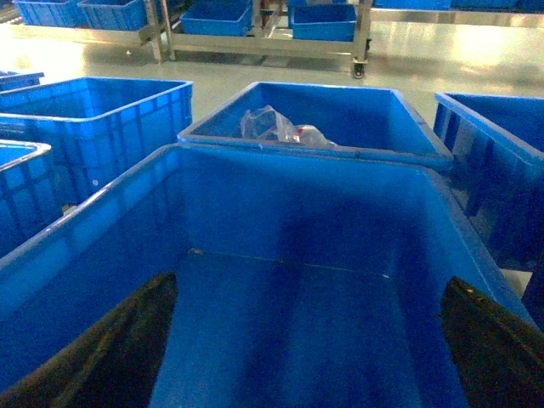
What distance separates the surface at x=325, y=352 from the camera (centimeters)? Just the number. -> 35.9
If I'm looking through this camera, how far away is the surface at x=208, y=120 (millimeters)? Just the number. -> 530
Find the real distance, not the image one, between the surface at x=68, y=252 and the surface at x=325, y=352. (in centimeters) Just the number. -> 26.1
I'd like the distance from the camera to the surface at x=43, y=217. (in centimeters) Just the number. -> 41.9
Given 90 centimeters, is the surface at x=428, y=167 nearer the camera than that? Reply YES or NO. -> YES
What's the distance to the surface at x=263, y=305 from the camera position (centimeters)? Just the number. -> 41.1
